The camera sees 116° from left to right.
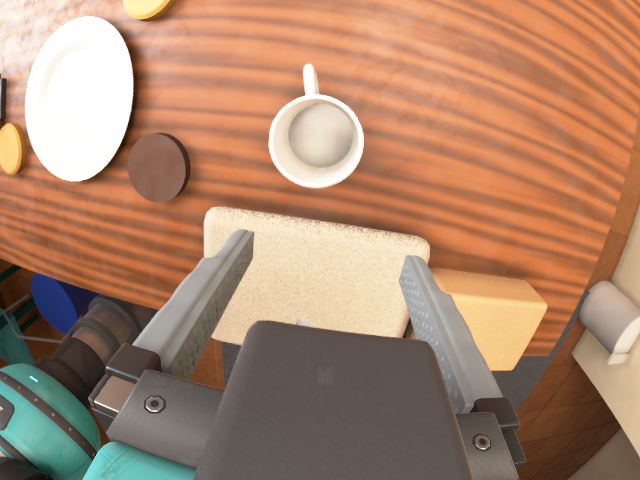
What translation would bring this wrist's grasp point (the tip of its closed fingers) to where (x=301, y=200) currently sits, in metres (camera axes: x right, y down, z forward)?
(-0.028, -0.060, 0.236)

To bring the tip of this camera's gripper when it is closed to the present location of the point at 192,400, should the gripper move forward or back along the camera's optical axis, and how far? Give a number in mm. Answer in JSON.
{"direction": "back", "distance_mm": 114}

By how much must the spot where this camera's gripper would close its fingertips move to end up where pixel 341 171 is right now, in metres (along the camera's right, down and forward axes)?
(0.017, -0.079, 0.150)

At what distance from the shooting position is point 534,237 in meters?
0.403

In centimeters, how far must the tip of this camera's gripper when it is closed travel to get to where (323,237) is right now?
21.3

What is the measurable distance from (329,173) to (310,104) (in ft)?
0.274

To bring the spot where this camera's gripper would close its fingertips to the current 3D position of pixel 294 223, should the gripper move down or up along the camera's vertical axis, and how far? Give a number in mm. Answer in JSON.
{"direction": "up", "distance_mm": 29}

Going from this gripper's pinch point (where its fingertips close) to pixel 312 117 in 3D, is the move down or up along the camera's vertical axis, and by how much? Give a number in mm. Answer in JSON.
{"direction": "up", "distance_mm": 155}

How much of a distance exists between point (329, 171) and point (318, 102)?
3.10 inches

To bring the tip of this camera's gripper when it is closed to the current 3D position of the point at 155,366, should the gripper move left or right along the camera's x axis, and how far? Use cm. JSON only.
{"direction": "left", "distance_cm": 4.7}

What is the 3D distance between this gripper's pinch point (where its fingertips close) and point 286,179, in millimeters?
246

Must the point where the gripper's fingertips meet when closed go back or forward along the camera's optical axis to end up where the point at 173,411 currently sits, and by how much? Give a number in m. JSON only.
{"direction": "back", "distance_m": 0.118}

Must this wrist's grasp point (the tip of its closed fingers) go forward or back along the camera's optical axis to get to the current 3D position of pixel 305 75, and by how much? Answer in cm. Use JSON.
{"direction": "forward", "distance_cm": 10.6}

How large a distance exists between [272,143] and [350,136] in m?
0.114

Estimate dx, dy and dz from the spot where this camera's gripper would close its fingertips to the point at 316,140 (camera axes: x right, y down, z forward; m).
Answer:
(-0.009, -0.129, 0.199)

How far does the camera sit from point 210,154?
0.386 meters

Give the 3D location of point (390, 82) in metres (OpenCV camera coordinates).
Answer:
(0.084, -0.188, 0.340)

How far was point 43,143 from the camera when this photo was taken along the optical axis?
1.204ft

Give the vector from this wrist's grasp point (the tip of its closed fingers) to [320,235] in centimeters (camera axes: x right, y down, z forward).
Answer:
(-0.4, -1.4, 21.2)

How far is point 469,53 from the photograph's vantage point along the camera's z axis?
0.316 meters
